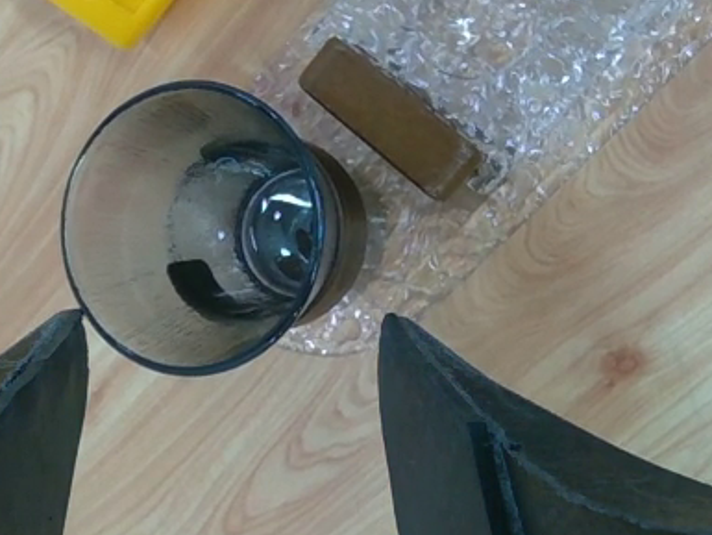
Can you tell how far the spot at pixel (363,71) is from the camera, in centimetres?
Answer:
23.6
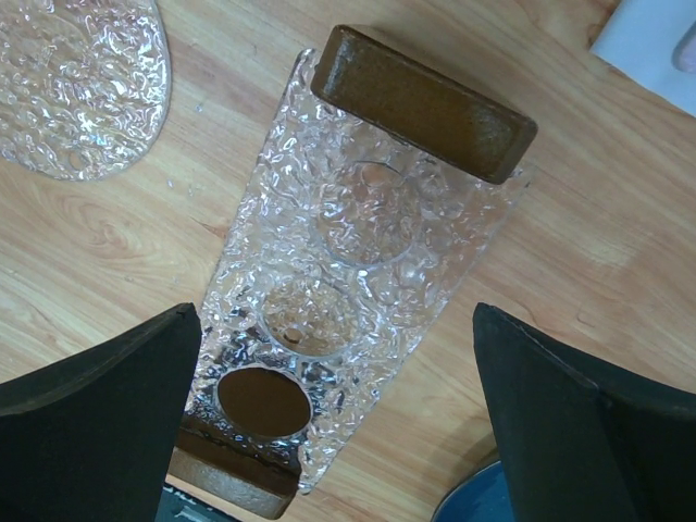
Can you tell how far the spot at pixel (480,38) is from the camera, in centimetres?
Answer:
18.0
